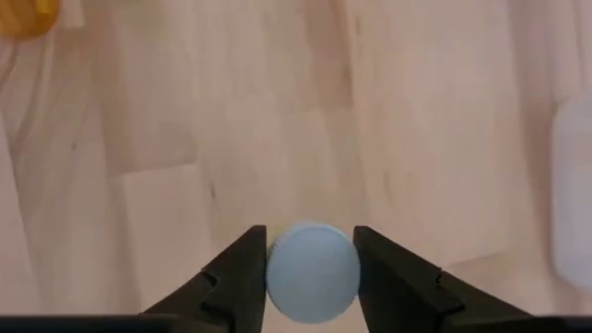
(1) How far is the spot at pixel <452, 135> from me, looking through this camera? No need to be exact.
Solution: about 223mm
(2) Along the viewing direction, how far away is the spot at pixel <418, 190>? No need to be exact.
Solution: about 218mm
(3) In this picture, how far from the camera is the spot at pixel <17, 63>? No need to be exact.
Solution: about 178mm
